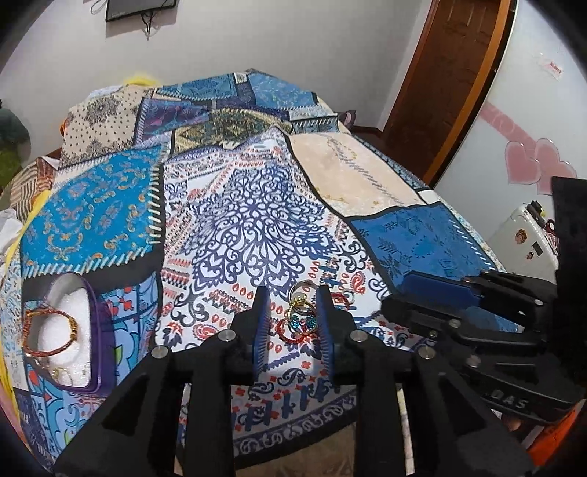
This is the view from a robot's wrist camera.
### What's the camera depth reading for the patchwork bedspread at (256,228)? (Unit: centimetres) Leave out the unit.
16.0

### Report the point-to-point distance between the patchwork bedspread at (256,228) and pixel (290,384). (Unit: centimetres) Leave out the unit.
10.6

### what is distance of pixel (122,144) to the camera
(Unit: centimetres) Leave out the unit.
35.5

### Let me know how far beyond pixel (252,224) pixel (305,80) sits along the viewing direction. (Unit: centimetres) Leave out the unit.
119.0

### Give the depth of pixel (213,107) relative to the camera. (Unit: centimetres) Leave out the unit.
51.8

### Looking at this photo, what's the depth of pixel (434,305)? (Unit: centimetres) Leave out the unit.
10.4

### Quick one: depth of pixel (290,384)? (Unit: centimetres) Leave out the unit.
10.4

